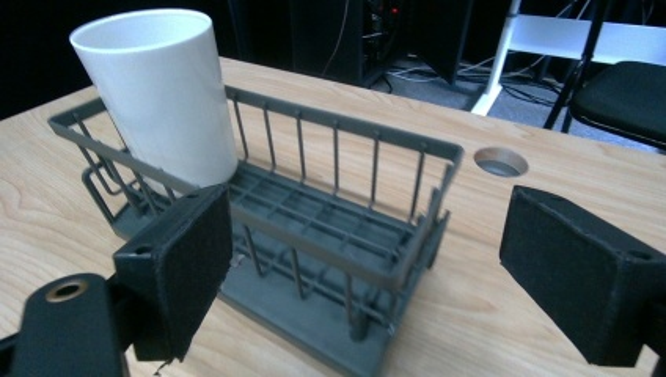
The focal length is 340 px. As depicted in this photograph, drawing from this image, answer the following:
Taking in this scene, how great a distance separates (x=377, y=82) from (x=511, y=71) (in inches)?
27.73

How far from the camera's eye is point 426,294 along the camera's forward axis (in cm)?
22.4

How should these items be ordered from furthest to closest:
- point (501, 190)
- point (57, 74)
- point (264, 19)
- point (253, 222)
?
point (264, 19) → point (57, 74) → point (501, 190) → point (253, 222)

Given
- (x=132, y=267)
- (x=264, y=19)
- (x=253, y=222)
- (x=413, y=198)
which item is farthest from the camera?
(x=264, y=19)

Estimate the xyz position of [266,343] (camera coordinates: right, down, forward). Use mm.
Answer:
(-39, 93, 203)

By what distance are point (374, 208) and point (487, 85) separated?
1574mm

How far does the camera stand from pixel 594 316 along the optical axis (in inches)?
2.58

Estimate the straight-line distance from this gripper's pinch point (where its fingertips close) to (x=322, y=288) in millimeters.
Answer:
101

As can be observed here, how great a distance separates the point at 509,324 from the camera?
20.7 cm

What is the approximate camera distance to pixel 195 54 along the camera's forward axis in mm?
178

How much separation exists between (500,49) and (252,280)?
1.647 meters

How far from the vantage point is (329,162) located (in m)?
0.337

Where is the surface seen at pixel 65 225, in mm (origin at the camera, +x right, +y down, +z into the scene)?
(-223, 31, 282)

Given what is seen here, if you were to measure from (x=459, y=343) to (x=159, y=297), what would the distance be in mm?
188

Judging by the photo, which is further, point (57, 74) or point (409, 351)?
point (57, 74)

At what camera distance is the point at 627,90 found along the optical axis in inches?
33.28

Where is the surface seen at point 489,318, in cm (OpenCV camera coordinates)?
(9.7, 8.1, 21.0)

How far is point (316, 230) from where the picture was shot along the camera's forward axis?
221mm

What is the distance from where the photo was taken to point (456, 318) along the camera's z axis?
0.211 meters

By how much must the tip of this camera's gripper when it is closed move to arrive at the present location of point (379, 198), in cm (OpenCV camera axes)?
(3.2, 0.3, 18.3)

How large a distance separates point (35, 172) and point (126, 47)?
221 mm

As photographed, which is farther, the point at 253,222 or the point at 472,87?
the point at 472,87

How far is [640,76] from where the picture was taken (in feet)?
2.972

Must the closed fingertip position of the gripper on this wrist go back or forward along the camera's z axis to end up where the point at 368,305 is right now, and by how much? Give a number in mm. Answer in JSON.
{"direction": "forward", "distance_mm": 76}

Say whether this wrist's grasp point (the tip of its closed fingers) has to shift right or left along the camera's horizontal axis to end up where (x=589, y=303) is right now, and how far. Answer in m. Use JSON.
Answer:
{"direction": "right", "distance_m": 0.042}

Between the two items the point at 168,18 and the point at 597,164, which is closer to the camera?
the point at 168,18

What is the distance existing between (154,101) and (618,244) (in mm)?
196
